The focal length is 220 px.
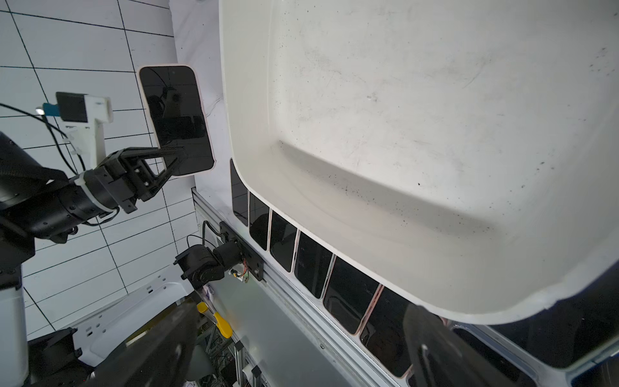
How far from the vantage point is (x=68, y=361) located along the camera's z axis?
0.352m

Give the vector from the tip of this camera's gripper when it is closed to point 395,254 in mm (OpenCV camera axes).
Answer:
(94, 7, 126)

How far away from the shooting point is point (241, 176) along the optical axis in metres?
0.331

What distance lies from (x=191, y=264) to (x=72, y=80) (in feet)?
1.493

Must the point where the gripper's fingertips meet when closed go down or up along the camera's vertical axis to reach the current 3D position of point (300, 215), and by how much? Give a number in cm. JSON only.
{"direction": "up", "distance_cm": 2.5}

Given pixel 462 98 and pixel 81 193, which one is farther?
pixel 81 193

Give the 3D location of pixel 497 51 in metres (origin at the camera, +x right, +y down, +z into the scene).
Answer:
(0.146, -0.099, 0.161)

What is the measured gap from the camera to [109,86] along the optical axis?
0.516 m

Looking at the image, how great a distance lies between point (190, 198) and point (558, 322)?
0.847m

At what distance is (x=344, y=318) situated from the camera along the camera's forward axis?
360 millimetres

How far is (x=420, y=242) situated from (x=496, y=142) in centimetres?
10.7

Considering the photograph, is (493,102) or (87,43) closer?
(493,102)

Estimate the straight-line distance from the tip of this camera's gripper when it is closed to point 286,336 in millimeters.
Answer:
535

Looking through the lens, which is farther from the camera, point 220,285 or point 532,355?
point 220,285

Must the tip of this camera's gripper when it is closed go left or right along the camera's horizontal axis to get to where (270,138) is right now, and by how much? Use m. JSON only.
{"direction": "left", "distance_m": 0.053}

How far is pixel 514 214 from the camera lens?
0.178 m

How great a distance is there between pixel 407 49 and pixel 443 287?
202 mm

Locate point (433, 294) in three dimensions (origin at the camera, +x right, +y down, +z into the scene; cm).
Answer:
(10.9, 7.8, 18.0)

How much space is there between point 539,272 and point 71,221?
1.454 feet

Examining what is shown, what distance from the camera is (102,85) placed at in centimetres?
50.7

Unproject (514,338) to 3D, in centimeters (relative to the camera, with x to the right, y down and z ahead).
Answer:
(19.8, 12.5, 20.1)

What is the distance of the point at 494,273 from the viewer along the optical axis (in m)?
0.168

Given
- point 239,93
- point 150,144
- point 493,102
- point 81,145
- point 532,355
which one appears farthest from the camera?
point 150,144

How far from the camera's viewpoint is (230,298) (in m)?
0.768

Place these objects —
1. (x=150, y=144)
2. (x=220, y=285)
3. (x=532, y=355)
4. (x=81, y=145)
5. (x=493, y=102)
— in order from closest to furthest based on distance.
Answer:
1. (x=493, y=102)
2. (x=532, y=355)
3. (x=81, y=145)
4. (x=150, y=144)
5. (x=220, y=285)

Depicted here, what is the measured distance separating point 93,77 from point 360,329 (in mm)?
737

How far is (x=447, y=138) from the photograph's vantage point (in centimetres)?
19.8
